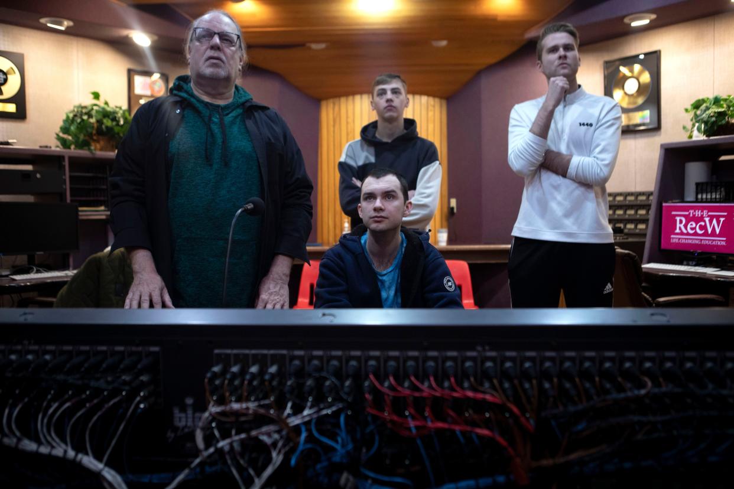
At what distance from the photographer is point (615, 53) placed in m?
5.46

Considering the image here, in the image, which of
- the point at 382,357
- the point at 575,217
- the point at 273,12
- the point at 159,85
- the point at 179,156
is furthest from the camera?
the point at 159,85

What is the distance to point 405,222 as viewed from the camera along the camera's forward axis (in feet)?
8.05

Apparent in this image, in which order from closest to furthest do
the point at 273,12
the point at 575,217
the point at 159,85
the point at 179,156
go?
the point at 179,156 < the point at 575,217 < the point at 273,12 < the point at 159,85

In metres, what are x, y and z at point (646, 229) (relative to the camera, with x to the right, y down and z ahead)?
(2.60, -0.14, 4.98)

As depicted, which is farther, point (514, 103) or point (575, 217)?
point (514, 103)

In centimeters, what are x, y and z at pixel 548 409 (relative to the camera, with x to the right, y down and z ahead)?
(25, 23, 73)

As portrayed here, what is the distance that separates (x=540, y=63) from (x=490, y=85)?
4.23 meters

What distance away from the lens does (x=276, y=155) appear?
1.65 metres

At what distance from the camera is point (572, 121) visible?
78.5 inches

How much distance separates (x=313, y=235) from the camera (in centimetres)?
702

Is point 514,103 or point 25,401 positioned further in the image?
point 514,103

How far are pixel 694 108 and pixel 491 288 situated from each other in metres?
1.97

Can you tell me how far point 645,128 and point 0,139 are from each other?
6088mm

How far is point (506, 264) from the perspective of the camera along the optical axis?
4.42 meters

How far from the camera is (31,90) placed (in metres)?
5.02

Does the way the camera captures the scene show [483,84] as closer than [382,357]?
No

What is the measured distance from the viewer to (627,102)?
17.7 feet

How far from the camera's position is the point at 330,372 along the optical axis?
31.0 inches

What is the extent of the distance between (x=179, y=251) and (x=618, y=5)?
4.83 metres

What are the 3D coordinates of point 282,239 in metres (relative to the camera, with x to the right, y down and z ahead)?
(-0.26, -0.02, 1.63)

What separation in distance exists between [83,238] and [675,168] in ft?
17.1

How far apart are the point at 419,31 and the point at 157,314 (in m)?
4.82
